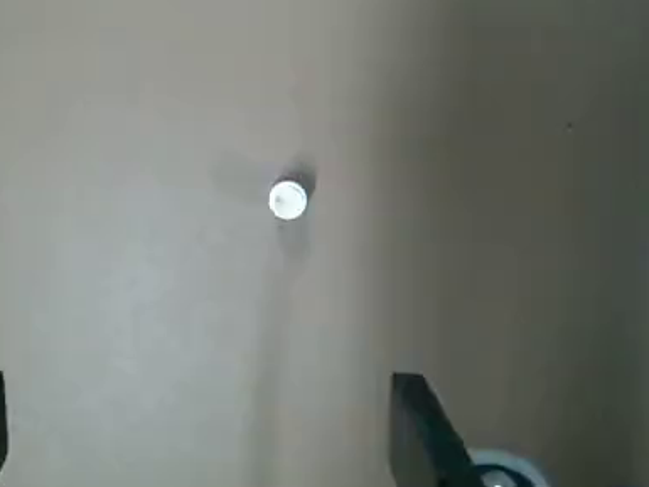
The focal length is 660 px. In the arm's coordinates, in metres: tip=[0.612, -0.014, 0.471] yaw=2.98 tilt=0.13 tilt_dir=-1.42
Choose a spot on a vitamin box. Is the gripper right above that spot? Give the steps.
Vitamin box: pixel (287, 201)
Where the gripper would land: (256, 220)
Offset right in the image ≈ 0.028 m
Offset up in the image ≈ 0.022 m
Image right, in the arm's axes = (cos(yaw), sin(yaw)) = (cos(2.98), sin(2.98)) = (-0.987, 0.161)
Image up, in the arm's axes = (-sin(yaw), cos(yaw)) = (-0.161, -0.987)
Move = offset right × image right + offset up × image up = 0.028 × (-0.987, 0.161) + 0.022 × (-0.161, -0.987) = (-0.031, -0.017) m
Target = tip + move = (0.612, -0.014) + (-0.031, -0.017) = (0.581, -0.031) m
Length of the move = √((-0.031)² + (-0.017)²) = 0.035 m
Lined up (within 0.02 m)? 0.035 ≥ 0.02, so no
